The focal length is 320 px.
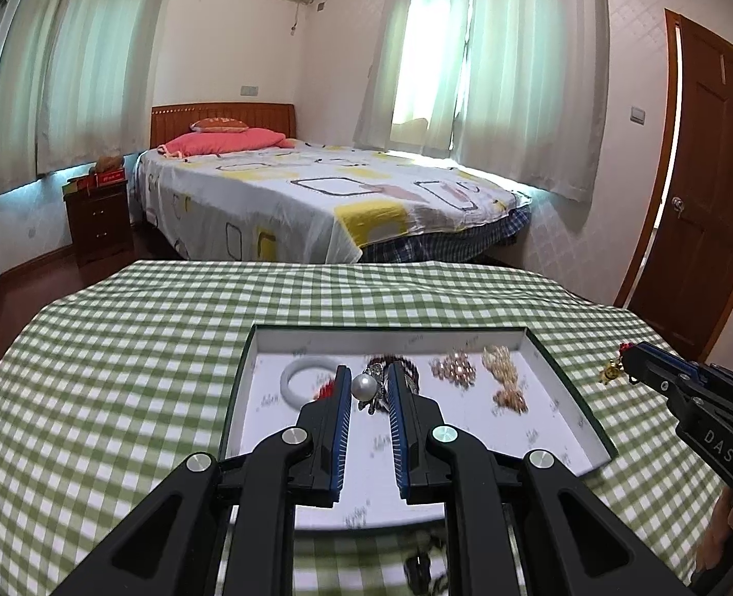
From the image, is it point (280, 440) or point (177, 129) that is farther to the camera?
point (177, 129)

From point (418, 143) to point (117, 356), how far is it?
1.945m

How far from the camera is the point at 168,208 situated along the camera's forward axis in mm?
1242

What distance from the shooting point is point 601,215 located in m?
1.335

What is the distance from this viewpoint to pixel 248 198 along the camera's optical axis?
765mm

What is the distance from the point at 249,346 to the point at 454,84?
194.4 centimetres

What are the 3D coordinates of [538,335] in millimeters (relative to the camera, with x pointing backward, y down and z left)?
(-417, 57, -256)

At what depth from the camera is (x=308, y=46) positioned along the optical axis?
2185 millimetres

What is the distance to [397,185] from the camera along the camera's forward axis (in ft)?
3.247

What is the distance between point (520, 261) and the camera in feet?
5.725

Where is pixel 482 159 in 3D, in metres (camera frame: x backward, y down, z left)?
(-1.614, -0.801, -0.672)

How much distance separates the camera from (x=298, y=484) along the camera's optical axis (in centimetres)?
6.1

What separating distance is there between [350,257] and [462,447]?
55.3 cm

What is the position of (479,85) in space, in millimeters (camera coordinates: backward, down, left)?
(-1439, -1231, -650)

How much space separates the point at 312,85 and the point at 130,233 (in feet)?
6.396

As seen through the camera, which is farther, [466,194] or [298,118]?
[298,118]

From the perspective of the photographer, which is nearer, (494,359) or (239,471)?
(239,471)

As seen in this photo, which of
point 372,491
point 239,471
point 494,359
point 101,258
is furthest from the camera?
point 101,258

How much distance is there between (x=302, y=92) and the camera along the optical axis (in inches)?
95.18

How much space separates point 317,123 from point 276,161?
4.793 feet

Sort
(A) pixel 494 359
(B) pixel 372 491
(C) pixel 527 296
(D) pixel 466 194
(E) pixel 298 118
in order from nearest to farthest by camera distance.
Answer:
(B) pixel 372 491 → (A) pixel 494 359 → (C) pixel 527 296 → (D) pixel 466 194 → (E) pixel 298 118

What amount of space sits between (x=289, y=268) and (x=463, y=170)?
5.133 feet

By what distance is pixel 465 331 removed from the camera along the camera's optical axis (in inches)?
13.98
